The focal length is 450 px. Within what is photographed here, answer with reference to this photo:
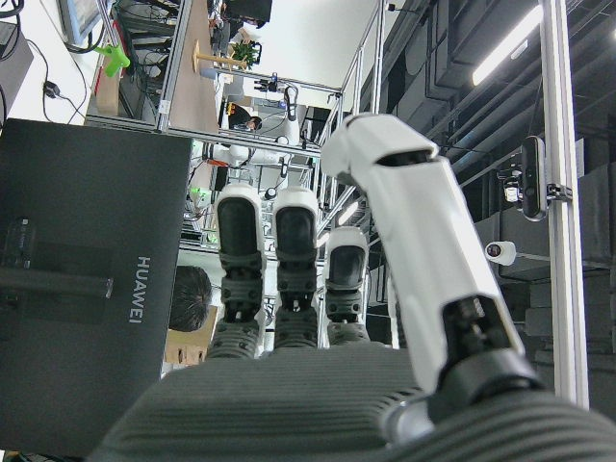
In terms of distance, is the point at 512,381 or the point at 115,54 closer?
the point at 512,381

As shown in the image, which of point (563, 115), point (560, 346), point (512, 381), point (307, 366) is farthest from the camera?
point (563, 115)

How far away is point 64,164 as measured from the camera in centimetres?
74.7

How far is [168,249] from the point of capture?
739mm

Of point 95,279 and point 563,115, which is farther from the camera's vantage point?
point 563,115

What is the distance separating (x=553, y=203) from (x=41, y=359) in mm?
821

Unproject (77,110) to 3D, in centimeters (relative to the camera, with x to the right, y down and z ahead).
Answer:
(-64.9, -34.7, 124.7)

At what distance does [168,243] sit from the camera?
29.16 inches

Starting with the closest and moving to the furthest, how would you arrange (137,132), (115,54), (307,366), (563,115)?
(307,366), (563,115), (137,132), (115,54)

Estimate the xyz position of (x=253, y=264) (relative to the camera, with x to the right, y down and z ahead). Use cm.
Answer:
(-2.5, 1.3, 19.7)

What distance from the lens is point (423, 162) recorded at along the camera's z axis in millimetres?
127

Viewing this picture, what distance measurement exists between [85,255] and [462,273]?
737mm

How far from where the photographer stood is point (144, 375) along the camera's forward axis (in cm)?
70.5

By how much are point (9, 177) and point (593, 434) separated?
85.4cm

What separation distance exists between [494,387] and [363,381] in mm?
92

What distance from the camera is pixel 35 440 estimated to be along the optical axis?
2.212 feet

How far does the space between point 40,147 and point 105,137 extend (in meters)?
0.106

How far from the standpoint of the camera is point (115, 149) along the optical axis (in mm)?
759

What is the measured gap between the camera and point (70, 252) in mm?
722

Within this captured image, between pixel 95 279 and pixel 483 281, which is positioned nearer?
pixel 483 281

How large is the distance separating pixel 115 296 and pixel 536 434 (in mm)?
707

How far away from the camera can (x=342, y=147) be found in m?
0.142

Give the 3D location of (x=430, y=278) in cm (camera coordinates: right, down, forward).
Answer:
(2.8, 1.0, 10.4)
